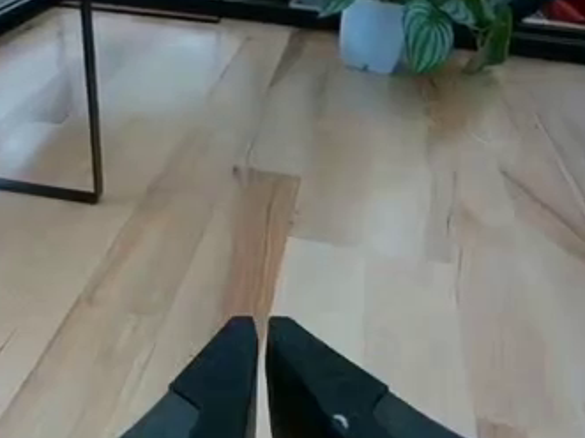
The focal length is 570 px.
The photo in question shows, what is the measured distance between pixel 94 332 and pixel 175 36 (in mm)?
438

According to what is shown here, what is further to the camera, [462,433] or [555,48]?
[555,48]

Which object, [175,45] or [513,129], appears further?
[175,45]

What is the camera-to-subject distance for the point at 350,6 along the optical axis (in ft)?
1.896

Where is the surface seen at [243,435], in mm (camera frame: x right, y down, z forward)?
(-6, 24, 62)

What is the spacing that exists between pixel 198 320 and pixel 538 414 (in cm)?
15.1

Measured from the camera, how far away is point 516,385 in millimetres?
264

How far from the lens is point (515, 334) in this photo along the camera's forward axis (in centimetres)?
29.1

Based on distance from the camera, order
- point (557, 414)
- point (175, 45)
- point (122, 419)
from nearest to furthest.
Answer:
point (122, 419) < point (557, 414) < point (175, 45)

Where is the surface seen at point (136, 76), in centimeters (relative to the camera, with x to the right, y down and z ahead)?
(-14.2, -12.9, 50.7)

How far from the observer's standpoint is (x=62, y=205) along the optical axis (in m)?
0.328

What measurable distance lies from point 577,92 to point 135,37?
0.443 m

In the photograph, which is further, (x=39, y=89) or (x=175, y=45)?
(x=175, y=45)

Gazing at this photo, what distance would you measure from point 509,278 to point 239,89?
0.925 feet

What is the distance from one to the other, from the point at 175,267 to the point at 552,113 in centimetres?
39.7

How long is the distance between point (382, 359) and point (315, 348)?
0.598 feet

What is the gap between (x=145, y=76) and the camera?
1.666 feet

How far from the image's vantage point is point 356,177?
1.312ft

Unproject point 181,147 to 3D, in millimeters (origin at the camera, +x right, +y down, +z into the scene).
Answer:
(-81, -51, 406)

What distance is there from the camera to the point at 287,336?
0.096 metres

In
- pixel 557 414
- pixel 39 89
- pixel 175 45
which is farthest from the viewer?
pixel 175 45

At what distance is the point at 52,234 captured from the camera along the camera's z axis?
0.306 meters

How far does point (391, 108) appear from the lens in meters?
0.510
